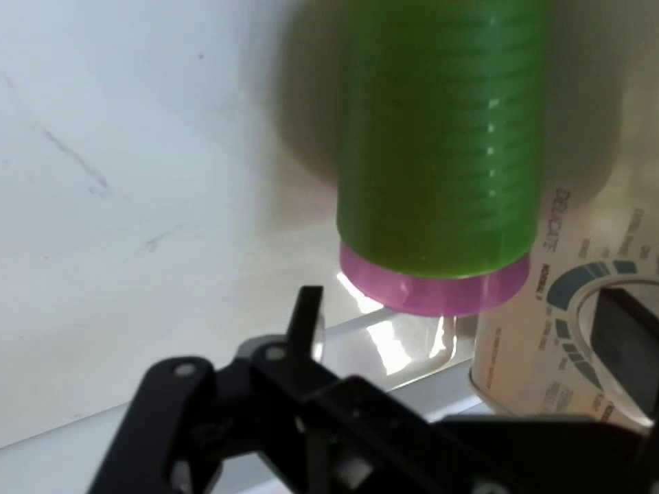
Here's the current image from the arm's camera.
Input: Distance of the spot at pixel (222, 162) from the lens?
1: 38.9 cm
2: 19.2 cm
Output: 2
Input: The purple cup @ (434, 291) is it farther from camera than the green cup @ (441, 151)?
1: Yes
2: No
Output: 1
Input: Depth of the spot at pixel (153, 292) from the viewer?
1: 14.6 cm
2: 22.2 cm
3: 9.6 cm
Output: 2
Input: How far does the camera sit from the spot at pixel (582, 306)?
1: 21.0 cm
2: 36.8 cm
Output: 1
Input: How far is the purple cup @ (434, 291) to the spot at pixel (587, 272)?
1: 2.1 cm
2: 7.5 cm
3: 4.0 cm
4: 1.1 cm
Output: 2
Input: Could you estimate how far the spot at pixel (587, 272) is from the camera?
1: 40.6 cm
2: 82.9 cm
3: 19.9 cm
Output: 3
